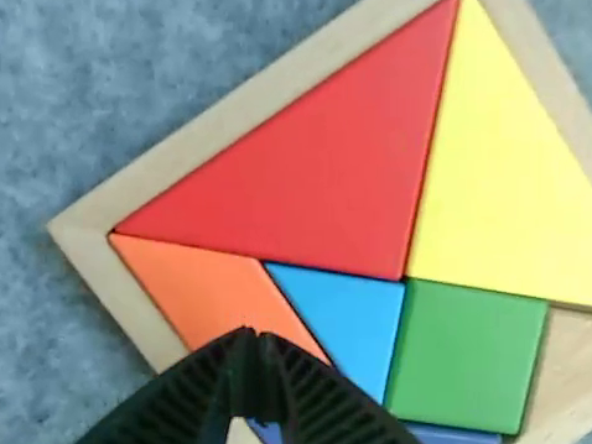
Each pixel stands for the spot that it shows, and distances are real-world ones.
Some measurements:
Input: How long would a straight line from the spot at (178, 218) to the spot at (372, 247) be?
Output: It comes to 5 centimeters.
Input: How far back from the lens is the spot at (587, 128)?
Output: Somewhere near 14 centimeters.
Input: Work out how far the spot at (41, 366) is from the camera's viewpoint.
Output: It's roughly 14 centimeters from the lens.
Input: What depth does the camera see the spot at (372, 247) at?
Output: I'd say 13 centimeters.
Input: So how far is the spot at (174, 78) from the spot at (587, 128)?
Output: Estimated: 10 centimeters.
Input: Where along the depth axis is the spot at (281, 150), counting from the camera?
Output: Close to 13 centimeters.
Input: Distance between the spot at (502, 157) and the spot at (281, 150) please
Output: About 5 centimeters, straight-line.
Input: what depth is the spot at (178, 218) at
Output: About 13 centimeters from the camera.
